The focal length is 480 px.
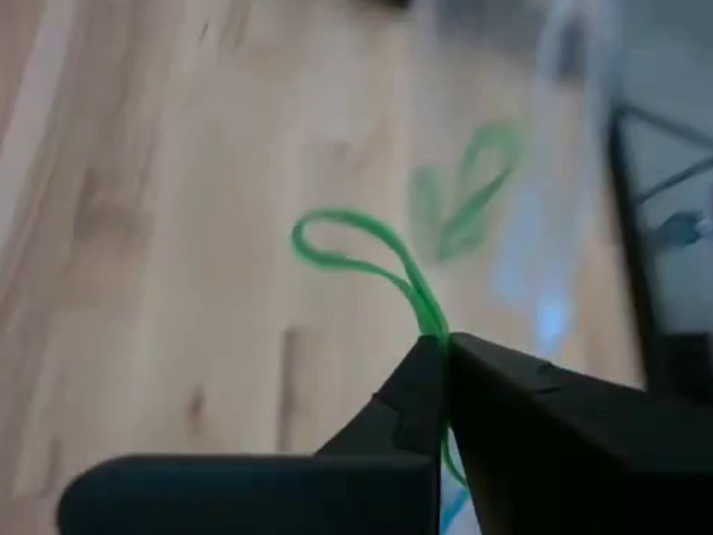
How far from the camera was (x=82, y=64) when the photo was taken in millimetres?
342

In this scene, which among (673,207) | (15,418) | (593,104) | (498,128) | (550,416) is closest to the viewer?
(550,416)

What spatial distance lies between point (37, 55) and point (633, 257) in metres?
0.545

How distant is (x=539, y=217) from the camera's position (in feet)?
1.541

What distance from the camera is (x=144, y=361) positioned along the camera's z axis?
0.993 feet

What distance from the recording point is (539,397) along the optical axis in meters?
0.062

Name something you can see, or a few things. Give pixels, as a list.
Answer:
- green rubber band (363, 260)

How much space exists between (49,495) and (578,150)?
0.550m

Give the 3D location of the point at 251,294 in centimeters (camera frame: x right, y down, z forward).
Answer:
(-7.1, 1.9, 33.9)

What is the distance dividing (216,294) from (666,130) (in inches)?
88.78

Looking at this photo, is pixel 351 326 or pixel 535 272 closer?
pixel 351 326

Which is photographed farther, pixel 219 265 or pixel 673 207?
pixel 673 207

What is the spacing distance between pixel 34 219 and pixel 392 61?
1.047ft

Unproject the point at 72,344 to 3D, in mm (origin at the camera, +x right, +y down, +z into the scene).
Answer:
(-164, 44, 291)

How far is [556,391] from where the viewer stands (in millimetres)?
64

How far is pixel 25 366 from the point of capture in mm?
280

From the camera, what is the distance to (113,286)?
308mm

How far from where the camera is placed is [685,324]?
160.5cm
